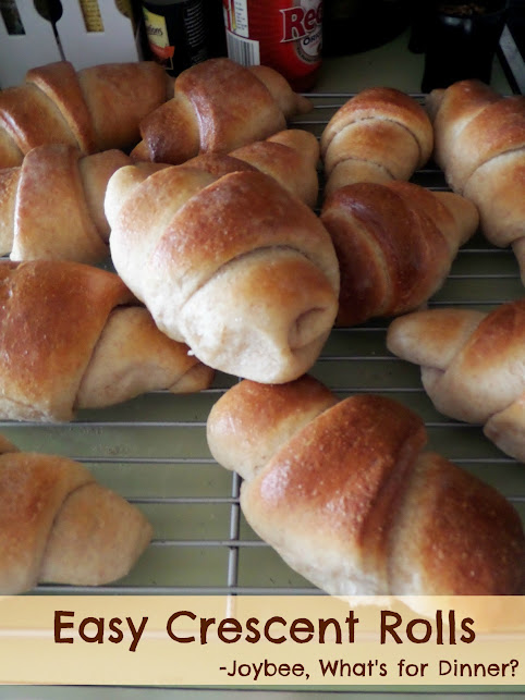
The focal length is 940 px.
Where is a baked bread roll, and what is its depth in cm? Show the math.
Pixel: (226, 266)
Edge pixels: (112, 176), (324, 342)
Size in pixels = √((324 − 112)² + (342 − 176)²) = 269 px
Physical size ≈ 9.0 cm
Depth = focal length × physical size / size in pixels = 940 × 9.0 / 269 = 31.4 cm
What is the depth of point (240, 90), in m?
0.412
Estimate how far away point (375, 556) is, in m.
0.286
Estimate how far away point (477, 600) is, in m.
0.283
